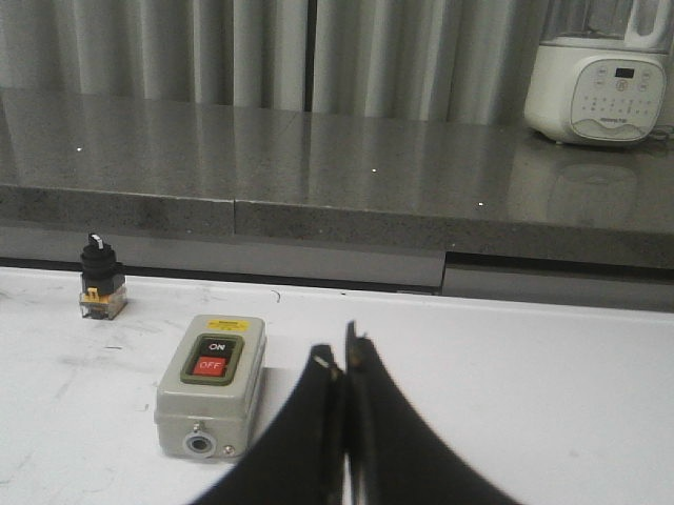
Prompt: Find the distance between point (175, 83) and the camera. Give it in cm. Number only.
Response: 111.2

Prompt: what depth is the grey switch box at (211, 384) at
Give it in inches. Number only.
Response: 12.8

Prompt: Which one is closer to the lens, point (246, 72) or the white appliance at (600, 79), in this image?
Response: white appliance at (600, 79)

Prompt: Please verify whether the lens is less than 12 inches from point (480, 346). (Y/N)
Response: N

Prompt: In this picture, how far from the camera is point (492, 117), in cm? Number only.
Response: 109.8

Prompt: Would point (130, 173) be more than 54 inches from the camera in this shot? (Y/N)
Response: N

